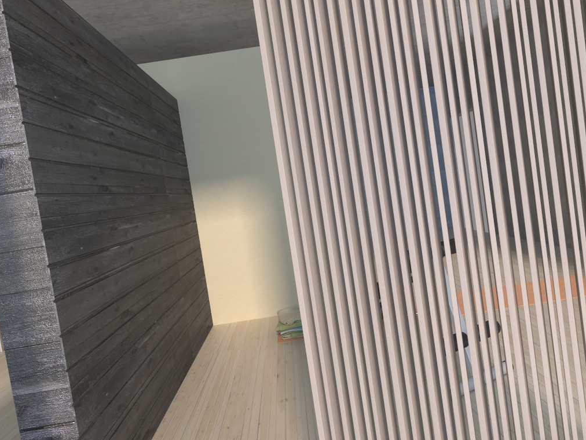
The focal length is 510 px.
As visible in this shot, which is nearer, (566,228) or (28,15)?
(28,15)

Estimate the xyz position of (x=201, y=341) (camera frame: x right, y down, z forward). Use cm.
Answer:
(-75, 100, 423)

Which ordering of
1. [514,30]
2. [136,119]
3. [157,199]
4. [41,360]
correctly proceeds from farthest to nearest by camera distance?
[157,199]
[136,119]
[41,360]
[514,30]

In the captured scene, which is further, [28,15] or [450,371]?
[28,15]

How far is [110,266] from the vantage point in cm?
240

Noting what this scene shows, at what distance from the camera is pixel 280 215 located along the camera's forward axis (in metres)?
4.83

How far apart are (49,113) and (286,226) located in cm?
302

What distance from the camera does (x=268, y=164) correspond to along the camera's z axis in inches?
189

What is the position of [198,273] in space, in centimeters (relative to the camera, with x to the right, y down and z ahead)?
(-83, 47, 452)

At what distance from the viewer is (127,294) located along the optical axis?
2.58 metres

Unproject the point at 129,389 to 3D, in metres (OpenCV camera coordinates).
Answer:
(-0.77, 0.80, 2.41)

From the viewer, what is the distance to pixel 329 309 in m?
1.31

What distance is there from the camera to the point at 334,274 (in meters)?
1.30

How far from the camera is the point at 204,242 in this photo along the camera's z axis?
4835 millimetres

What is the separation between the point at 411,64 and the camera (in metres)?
1.28

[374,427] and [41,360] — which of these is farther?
[41,360]

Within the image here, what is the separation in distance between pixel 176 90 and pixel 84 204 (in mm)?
2800

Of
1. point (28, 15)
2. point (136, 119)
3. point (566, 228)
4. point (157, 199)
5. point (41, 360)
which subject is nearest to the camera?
point (41, 360)

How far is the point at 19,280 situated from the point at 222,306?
3.14m

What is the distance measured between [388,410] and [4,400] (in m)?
3.30

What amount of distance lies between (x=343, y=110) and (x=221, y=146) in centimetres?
362

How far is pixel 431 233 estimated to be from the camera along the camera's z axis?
1.31m

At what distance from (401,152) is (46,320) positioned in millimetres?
1362
